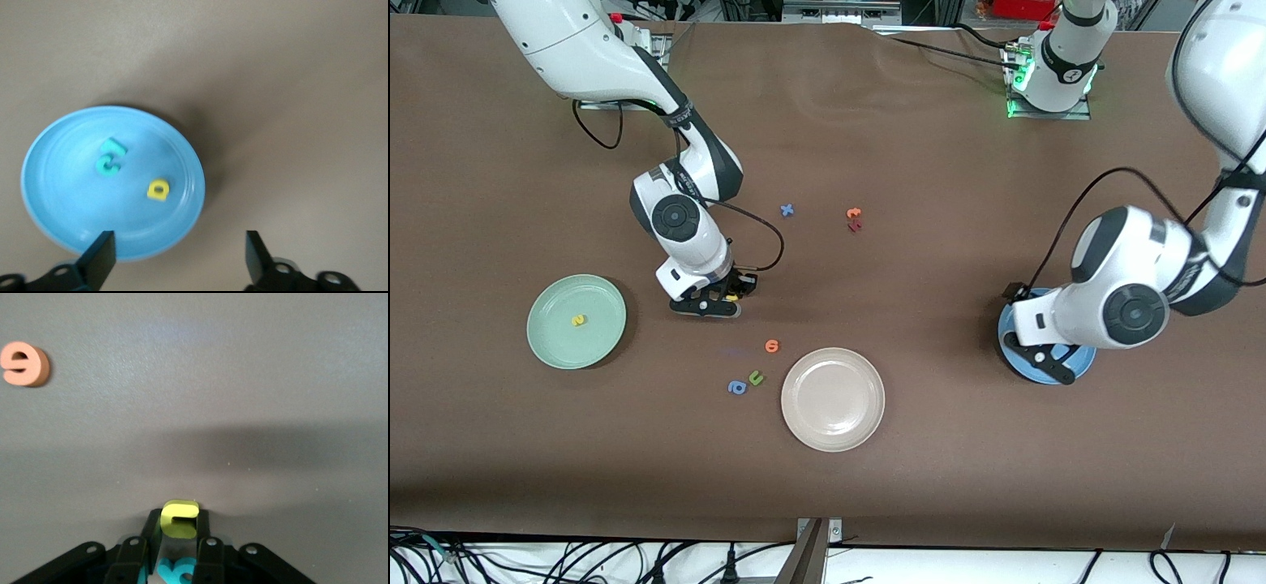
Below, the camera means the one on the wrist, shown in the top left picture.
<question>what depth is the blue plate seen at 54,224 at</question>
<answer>around 27.7 centimeters</answer>
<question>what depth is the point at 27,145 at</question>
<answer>around 25.8 centimeters</answer>
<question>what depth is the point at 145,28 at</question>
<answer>around 23.3 centimeters</answer>
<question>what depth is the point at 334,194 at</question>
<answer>around 33.4 centimeters</answer>
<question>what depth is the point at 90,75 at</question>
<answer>around 24.2 centimeters</answer>
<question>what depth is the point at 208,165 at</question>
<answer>around 29.3 centimeters</answer>
